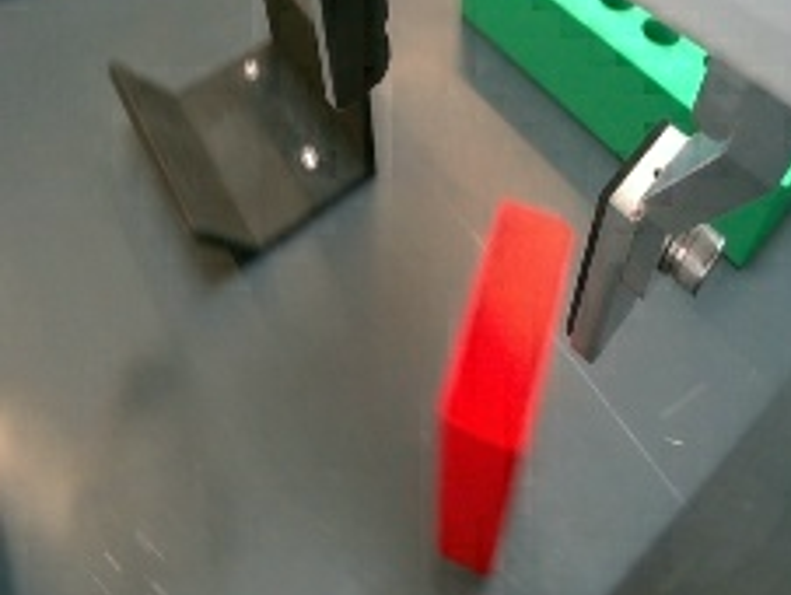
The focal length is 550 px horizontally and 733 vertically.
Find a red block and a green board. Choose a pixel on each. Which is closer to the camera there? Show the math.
Red block: at (491, 390), depth ~ 15.3 cm
Green board: at (621, 71), depth ~ 30.4 cm
Comparison: 15.3 < 30.4
Answer: red block
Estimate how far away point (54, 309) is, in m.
0.28
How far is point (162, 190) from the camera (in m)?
0.32
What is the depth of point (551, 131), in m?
0.34
